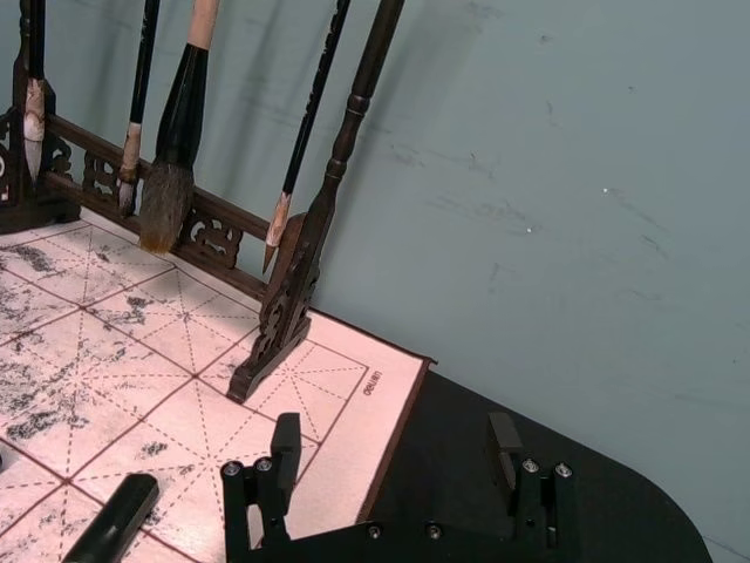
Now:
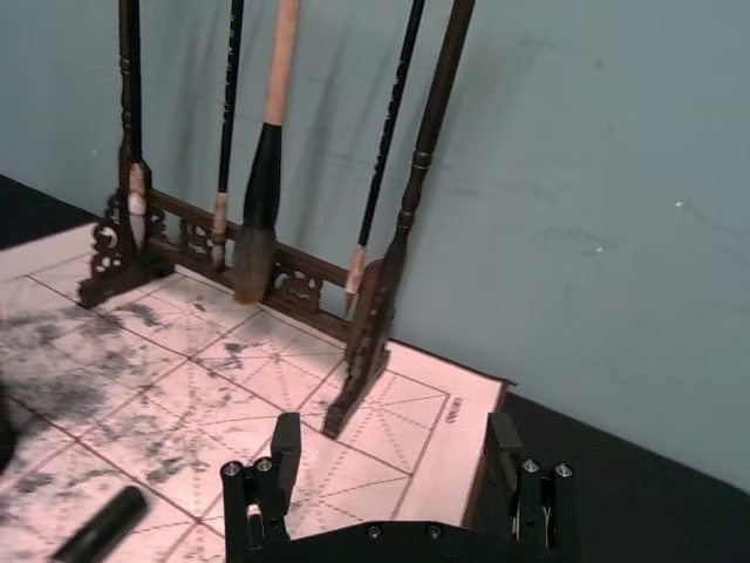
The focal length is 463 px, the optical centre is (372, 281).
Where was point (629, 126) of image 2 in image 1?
[566, 106]
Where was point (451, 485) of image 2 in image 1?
[361, 455]
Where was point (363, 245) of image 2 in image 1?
[288, 194]
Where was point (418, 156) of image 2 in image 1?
[354, 100]
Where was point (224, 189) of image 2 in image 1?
[138, 119]
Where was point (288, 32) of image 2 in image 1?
out of view
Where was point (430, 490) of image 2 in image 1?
[339, 460]
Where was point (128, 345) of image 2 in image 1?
[8, 288]
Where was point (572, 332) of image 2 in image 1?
[496, 312]
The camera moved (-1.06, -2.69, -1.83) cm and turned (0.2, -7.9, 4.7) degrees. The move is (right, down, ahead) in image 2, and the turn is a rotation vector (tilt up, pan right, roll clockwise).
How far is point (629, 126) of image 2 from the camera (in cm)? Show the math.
Match in image 1: (566, 106)
Lens distortion: small
With the camera's turn undone = (566, 106) rotated by (-0.2, 7.9, -4.7) degrees = (629, 77)
Disparity in y = 77 - 126 = -49 px
Pixels from centre = 77 - 281 = -204 px
Depth = (focal length * move down - pixels from centre * move ahead) / disparity = (463 * (-2.69) - (-204) * (-1.83)) / (-49) = (-1245.47 - 373.32) / (-49) = -1618.79 / (-49) = 33.0 cm
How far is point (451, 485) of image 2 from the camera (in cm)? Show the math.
Match in image 1: (361, 455)
Lens distortion: small
With the camera's turn undone = (361, 455) rotated by (-0.2, 7.9, -4.7) degrees = (440, 456)
Disparity in y = 456 - 485 = -29 px
Pixels from centre = 456 - 281 = 175 px
Depth = (focal length * move down - pixels from centre * move ahead) / disparity = (463 * (-2.69) - 175 * (-1.83)) / (-29) = (-1245.47 - (-320.25)) / (-29) = -925.22 / (-29) = 31.9 cm
